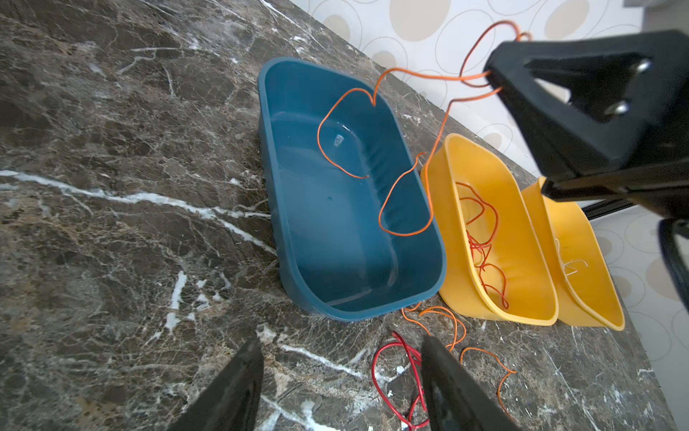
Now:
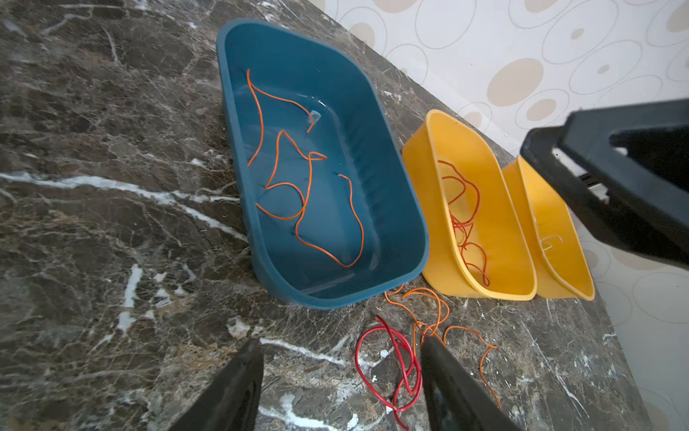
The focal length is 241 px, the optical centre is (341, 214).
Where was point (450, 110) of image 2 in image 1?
[469, 131]
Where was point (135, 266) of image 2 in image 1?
[181, 273]
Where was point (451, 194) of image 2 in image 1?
[470, 214]
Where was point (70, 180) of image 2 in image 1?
[133, 196]
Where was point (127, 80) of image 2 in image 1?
[180, 110]
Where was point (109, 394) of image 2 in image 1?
[157, 385]
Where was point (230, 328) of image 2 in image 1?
[259, 333]
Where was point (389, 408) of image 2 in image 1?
[404, 424]
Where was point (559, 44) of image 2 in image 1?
hidden
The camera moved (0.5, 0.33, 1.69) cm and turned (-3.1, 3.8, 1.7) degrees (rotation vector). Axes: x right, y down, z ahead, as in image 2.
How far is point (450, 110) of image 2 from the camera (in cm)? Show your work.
Same point in image 1: (469, 131)
Lens distortion: small
With the camera's turn undone = (469, 131) rotated by (3.1, -3.8, -1.7) degrees = (449, 116)
Parallax in y = 116 - 110 = 6 px, too small to triangulate
Estimated depth ≈ 53.9 cm
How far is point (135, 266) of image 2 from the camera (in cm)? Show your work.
Same point in image 1: (181, 273)
Lens distortion: small
With the camera's turn undone = (181, 273) rotated by (3.1, -3.8, -1.7) degrees = (161, 267)
Parallax in x = 161 - 135 = 26 px
Pixels from centre = 161 - 341 = -180 px
Depth = (focal length × move right - pixels from centre × move ahead) / parallax = (241 × 0.5 - (-180) × 1.69) / 26 = (120.5 - (-304.2)) / 26 = 424.7 / 26 = 16.3 cm
